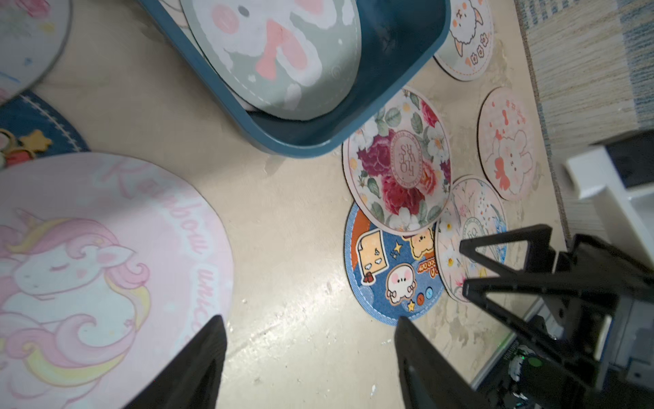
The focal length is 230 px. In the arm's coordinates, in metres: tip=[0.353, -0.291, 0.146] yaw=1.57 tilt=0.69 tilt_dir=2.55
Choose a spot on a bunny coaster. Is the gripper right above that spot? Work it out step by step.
Bunny coaster: at (279, 52)
Where the gripper would land: (262, 270)
Gap right in the picture ≈ 0.008 m
Gap up in the picture ≈ 0.182 m
Picture right, in the arm's axes = (cos(yaw), sin(yaw)) = (cos(1.57), sin(1.57)) = (0.001, 1.000)
Picture up, in the arm's axes = (-sin(yaw), cos(yaw)) = (-1.000, 0.001)
Move = gap right * picture right + gap up * picture up = 0.008 * (0.001, 1.000) + 0.182 * (-1.000, 0.001) = (-0.182, 0.008) m
New position = tip + move = (0.353, -0.291) + (-0.182, 0.008) = (0.171, -0.283) m
Length of the move = sqrt((-0.182)^2 + 0.008^2) = 0.182 m
Lined up (within 0.02 m)? 0.182 >= 0.02, so no
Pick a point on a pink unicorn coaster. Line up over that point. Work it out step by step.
Pink unicorn coaster: at (88, 265)
Where the gripper would land: (262, 270)
Gap right in the picture ≈ -0.120 m
Gap up in the picture ≈ 0.014 m
Picture right, in the arm's axes = (cos(yaw), sin(yaw)) = (cos(1.57), sin(1.57)) = (0.001, 1.000)
Picture up, in the arm's axes = (-sin(yaw), cos(yaw)) = (-1.000, 0.001)
Move = gap right * picture right + gap up * picture up = -0.120 * (0.001, 1.000) + 0.014 * (-1.000, 0.001) = (-0.014, -0.120) m
New position = tip + move = (0.353, -0.291) + (-0.014, -0.120) = (0.339, -0.411) m
Length of the move = sqrt((-0.014)^2 + (-0.120)^2) = 0.121 m
Lined up to begin with (within 0.02 m)? 0.121 >= 0.02, so no
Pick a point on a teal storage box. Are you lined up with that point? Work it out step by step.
Teal storage box: at (396, 52)
Where the gripper would land: (262, 270)
Gap right in the picture ≈ 0.138 m
Gap up in the picture ≈ 0.214 m
Picture right, in the arm's axes = (cos(yaw), sin(yaw)) = (cos(1.57), sin(1.57)) = (0.001, 1.000)
Picture up, in the arm's axes = (-sin(yaw), cos(yaw)) = (-1.000, 0.001)
Move = gap right * picture right + gap up * picture up = 0.138 * (0.001, 1.000) + 0.214 * (-1.000, 0.001) = (-0.214, 0.138) m
New position = tip + move = (0.353, -0.291) + (-0.214, 0.138) = (0.139, -0.153) m
Length of the move = sqrt((-0.214)^2 + 0.138^2) = 0.255 m
Lined up (within 0.02 m)? 0.255 >= 0.02, so no
